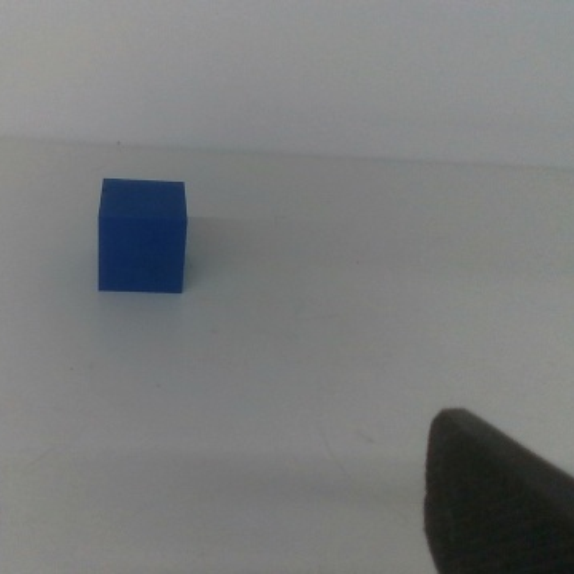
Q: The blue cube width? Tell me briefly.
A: 49 mm wide.
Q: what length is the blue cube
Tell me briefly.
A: Maybe 70 mm.
